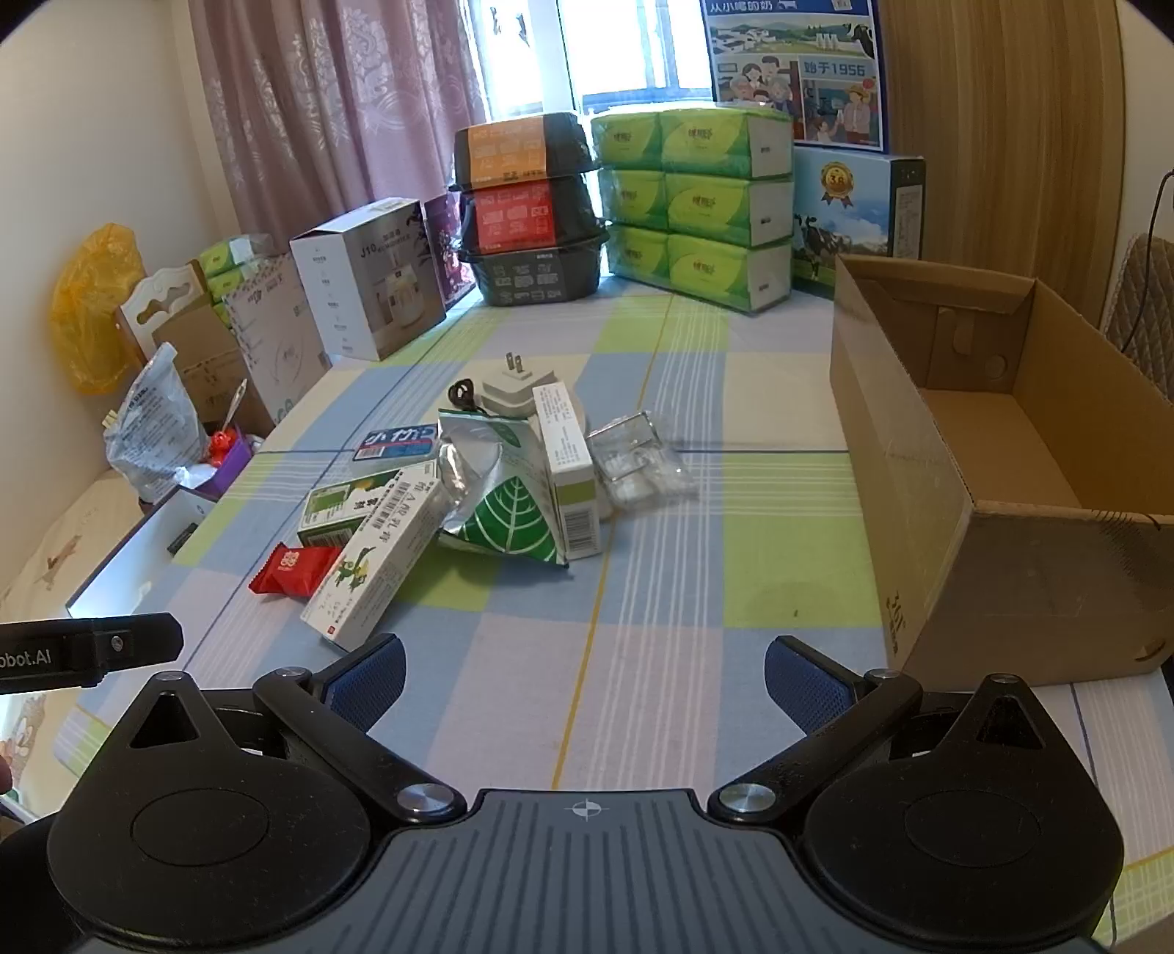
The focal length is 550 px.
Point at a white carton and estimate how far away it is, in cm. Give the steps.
Pixel: (569, 461)
Opposite edges: (549, 473), (592, 464)
Apparent size = sqrt((592 - 549)**2 + (473 - 464)**2) = 44 px
Physical size ~ 2.6 cm
Distance from the camera = focal length * physical size / apparent size = 550 * 2.6 / 44 = 32.5 cm
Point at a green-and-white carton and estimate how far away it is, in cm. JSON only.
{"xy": [748, 213], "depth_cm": 52.9}
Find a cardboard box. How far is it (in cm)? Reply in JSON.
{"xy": [368, 269], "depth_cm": 59.3}
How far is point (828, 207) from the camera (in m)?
0.55
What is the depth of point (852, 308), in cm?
35.7
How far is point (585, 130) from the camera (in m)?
0.64
